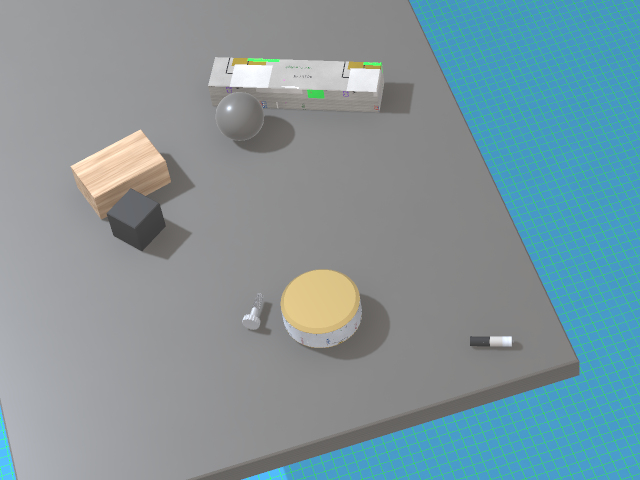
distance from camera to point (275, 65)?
215cm
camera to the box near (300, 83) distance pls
213cm
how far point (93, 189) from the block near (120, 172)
4cm
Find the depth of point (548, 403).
284cm
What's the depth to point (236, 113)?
209cm
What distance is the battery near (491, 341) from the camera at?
191cm
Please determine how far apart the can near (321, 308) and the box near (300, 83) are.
33cm
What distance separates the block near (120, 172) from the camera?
207cm
